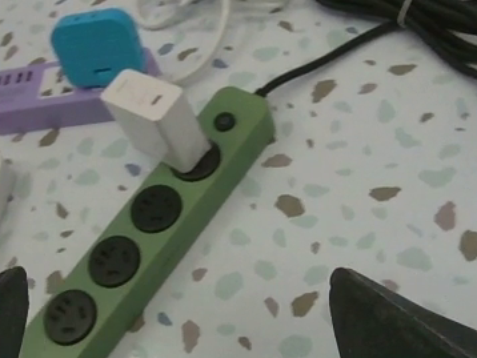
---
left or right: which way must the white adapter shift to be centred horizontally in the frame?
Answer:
Right
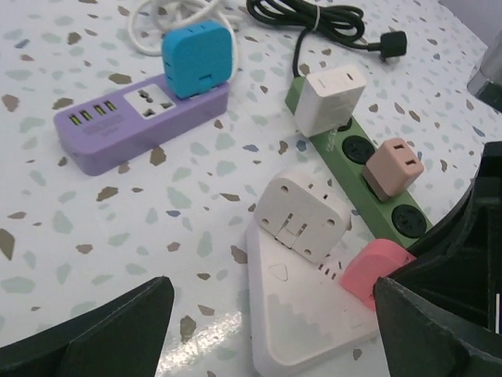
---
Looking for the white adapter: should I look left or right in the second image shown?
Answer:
Right
